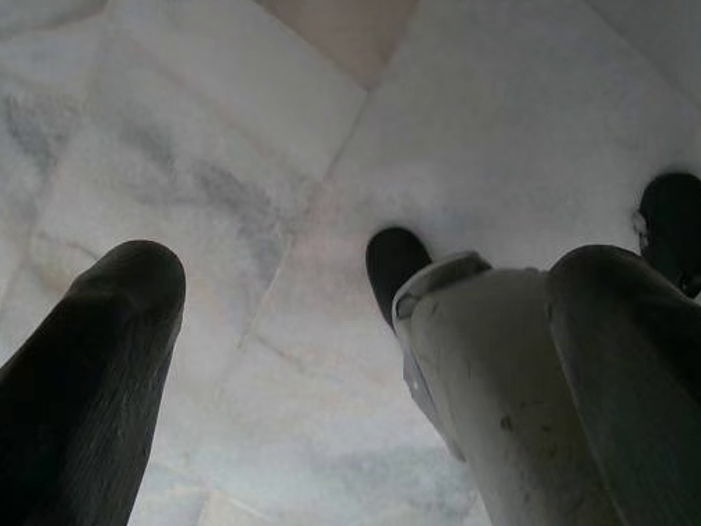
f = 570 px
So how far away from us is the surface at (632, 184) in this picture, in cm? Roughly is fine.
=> 59 centimetres
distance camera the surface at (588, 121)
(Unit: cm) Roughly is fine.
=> 59 centimetres
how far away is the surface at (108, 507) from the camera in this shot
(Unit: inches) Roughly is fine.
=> 3 inches
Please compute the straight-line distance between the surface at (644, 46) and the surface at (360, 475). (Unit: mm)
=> 551 millimetres
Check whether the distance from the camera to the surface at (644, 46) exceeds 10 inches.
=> yes
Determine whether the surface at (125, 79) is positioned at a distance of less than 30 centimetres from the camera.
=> no
